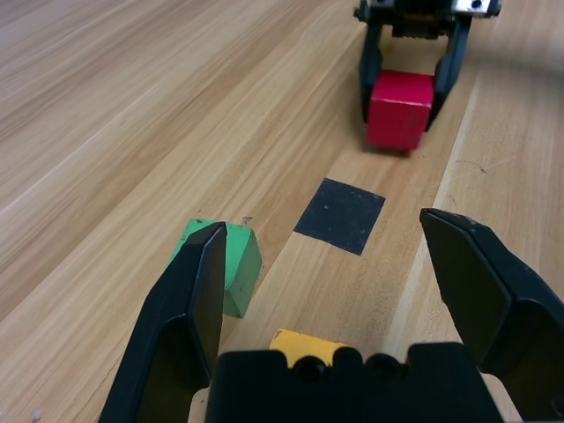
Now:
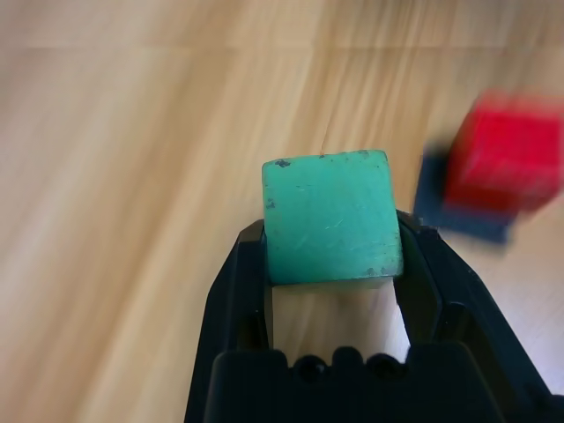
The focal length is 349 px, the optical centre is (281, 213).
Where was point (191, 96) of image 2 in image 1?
[177, 122]
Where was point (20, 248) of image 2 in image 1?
[15, 194]
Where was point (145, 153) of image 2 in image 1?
[131, 151]
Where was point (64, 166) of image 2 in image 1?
[70, 149]
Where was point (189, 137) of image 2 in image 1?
[165, 146]
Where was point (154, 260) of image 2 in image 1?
[108, 218]
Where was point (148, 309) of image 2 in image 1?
[90, 249]
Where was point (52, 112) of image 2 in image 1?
[77, 115]
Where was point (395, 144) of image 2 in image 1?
[306, 173]
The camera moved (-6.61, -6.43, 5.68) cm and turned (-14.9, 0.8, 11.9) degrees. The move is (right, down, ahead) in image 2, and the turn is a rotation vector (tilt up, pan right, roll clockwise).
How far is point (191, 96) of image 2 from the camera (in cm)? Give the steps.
Same point in image 1: (177, 122)
Lens distortion: small
Corrected for the turn = (177, 122) rotated by (14.9, -0.8, -11.9) degrees = (132, 43)
Disparity in x = 132 - 191 = -59 px
Pixels from centre = 132 - 281 = -149 px
Depth = (focal length * move right - pixels from centre * move ahead) / disparity = (349 * (-6.61) - (-149) * 5.68) / (-59) = (-2306.89 - (-846.32)) / (-59) = -1460.57 / (-59) = 24.8 cm
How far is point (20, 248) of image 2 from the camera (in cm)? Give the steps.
Same point in image 1: (15, 194)
Lens distortion: small
Corrected for the turn = (15, 194) rotated by (14.9, -0.8, -11.9) degrees = (-8, 159)
Disparity in y = 159 - 248 = -89 px
Pixels from centre = 159 - 213 = -54 px
Depth = (focal length * move down - pixels from centre * move ahead) / disparity = (349 * (-6.43) - (-54) * 5.68) / (-89) = (-2244.07 - (-306.72)) / (-89) = -1937.35 / (-89) = 21.8 cm
